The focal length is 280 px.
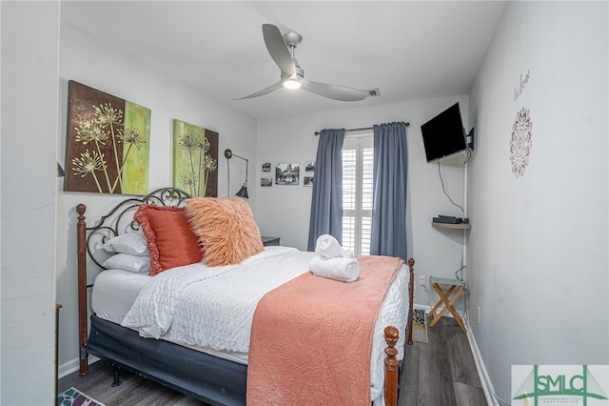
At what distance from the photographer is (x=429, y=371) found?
2.16 m

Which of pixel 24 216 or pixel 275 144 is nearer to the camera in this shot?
pixel 24 216

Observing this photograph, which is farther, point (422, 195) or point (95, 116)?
point (422, 195)

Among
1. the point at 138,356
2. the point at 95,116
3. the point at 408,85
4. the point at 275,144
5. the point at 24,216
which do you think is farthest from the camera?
the point at 275,144

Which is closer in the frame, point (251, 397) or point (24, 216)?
point (24, 216)

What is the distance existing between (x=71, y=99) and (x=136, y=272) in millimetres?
1351

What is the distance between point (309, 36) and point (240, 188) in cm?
234

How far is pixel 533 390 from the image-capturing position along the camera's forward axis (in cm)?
122

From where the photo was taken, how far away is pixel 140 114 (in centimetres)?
253

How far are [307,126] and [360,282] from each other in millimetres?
2789

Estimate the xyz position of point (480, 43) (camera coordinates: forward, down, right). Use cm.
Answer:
(223, -129, 142)

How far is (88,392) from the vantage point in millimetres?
1865

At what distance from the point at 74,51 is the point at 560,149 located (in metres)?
3.04

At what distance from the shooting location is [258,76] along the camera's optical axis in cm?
289

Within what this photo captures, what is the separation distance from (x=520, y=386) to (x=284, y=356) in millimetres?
1157

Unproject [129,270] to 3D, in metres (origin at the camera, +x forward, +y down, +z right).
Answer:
(2.05, 0.50, -1.29)

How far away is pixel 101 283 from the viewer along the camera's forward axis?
2023 mm

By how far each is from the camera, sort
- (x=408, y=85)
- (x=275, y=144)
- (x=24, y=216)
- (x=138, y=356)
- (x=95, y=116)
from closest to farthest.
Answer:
(x=24, y=216)
(x=138, y=356)
(x=95, y=116)
(x=408, y=85)
(x=275, y=144)

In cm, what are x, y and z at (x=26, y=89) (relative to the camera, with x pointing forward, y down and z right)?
(45, -18, -45)

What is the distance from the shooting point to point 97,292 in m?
2.04

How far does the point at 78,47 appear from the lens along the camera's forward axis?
210cm

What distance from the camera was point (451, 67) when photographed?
2629 millimetres

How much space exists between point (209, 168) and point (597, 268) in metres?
3.29
